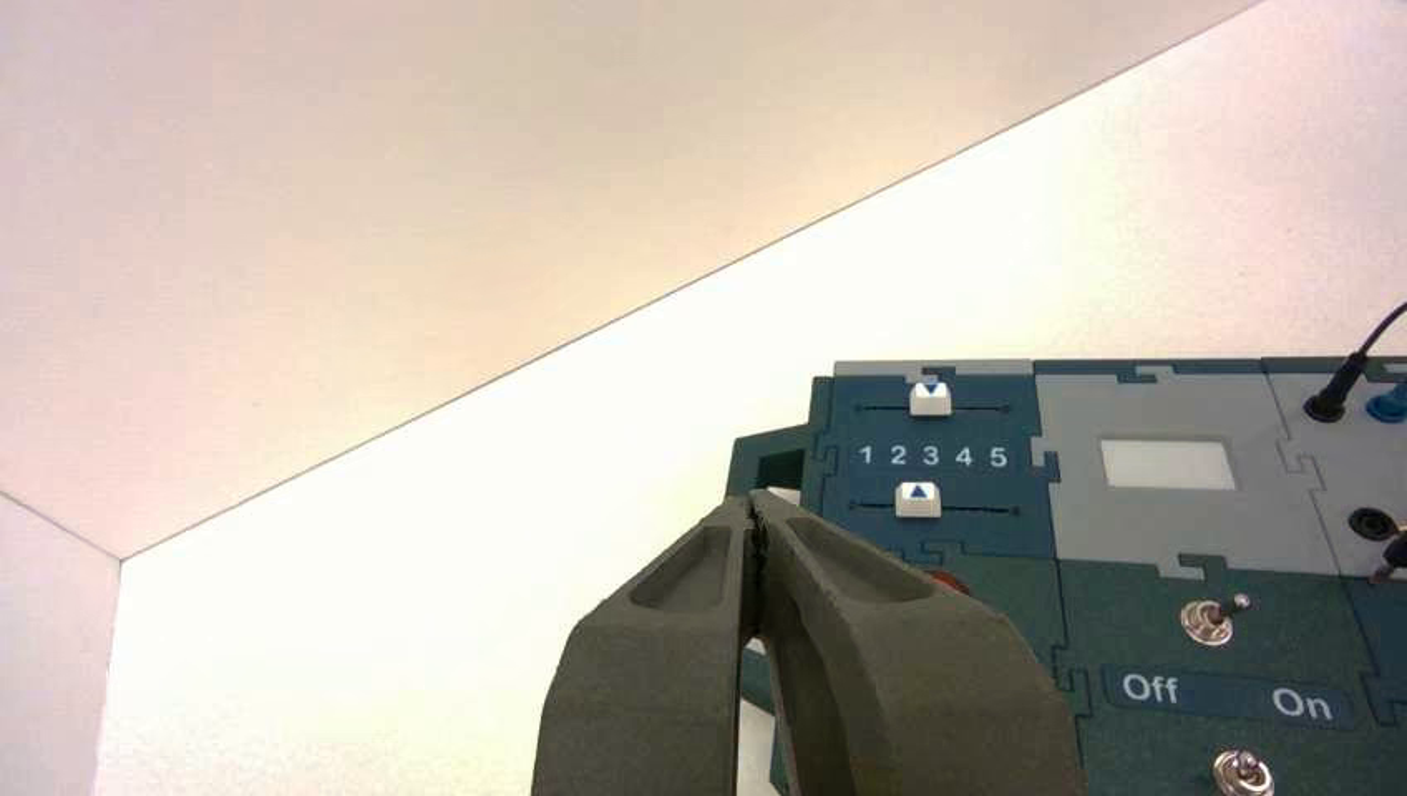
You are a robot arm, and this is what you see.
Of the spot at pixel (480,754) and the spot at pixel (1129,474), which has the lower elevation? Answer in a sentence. Of the spot at pixel (480,754) and the spot at pixel (1129,474), the spot at pixel (480,754) is lower.
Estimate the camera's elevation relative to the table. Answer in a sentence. The camera is 38.7 cm above the table.
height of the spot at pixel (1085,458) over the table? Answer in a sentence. Measured up from the table, the spot at pixel (1085,458) is at 8.7 cm.
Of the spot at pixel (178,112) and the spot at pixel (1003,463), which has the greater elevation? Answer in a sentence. Of the spot at pixel (178,112) and the spot at pixel (1003,463), the spot at pixel (178,112) is higher.
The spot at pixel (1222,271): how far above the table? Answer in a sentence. Measured up from the table, the spot at pixel (1222,271) is at 0.0 cm.
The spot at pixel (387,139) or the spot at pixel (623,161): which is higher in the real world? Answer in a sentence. Of the spot at pixel (387,139) and the spot at pixel (623,161), the spot at pixel (387,139) is higher.
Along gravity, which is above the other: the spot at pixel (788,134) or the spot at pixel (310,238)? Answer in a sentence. The one that's higher is the spot at pixel (310,238).
